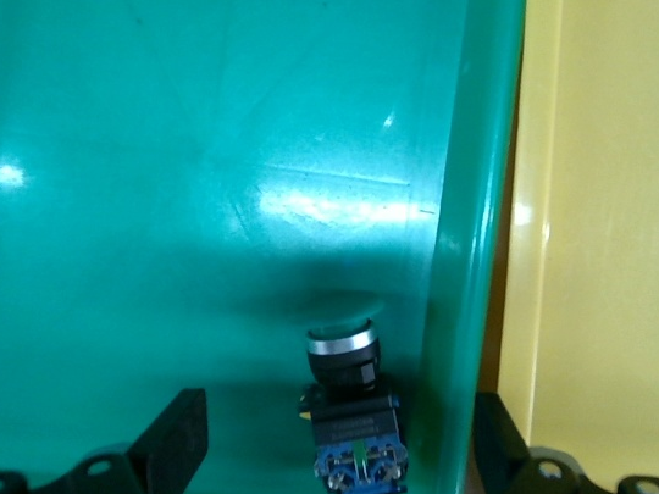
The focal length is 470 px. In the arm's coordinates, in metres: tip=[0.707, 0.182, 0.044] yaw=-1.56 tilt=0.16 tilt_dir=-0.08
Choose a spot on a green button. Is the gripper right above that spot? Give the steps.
Green button: pixel (355, 415)
Where the gripper would land: (347, 388)
Error right in the image ≈ 0.003 m
Error up in the image ≈ -0.010 m
Image right, in the arm's axes = (cos(yaw), sin(yaw)) = (cos(-1.56), sin(-1.56)) = (0.011, -1.000)
Image up, in the arm's axes = (-sin(yaw), cos(yaw)) = (1.000, 0.011)
Move = error right · image right + error up · image up = 0.003 · (0.011, -1.000) + (-0.010) · (1.000, 0.011) = (-0.010, -0.003) m
Goal = tip + move = (0.707, 0.182) + (-0.010, -0.003) = (0.697, 0.179) m
Length of the move = √((-0.010)² + (-0.003)²) = 0.010 m
Lined up (within 0.02 m)? 0.010 < 0.02, so yes
